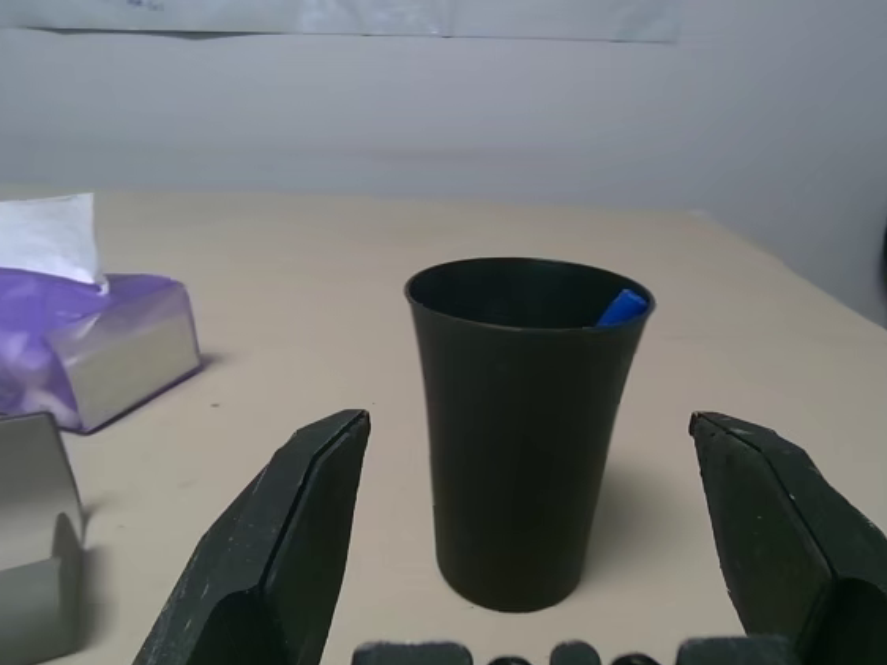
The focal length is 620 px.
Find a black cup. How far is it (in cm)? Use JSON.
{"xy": [524, 425], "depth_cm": 19.5}
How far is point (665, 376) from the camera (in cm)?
43.3
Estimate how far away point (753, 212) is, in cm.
142.0
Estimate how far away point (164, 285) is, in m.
0.379
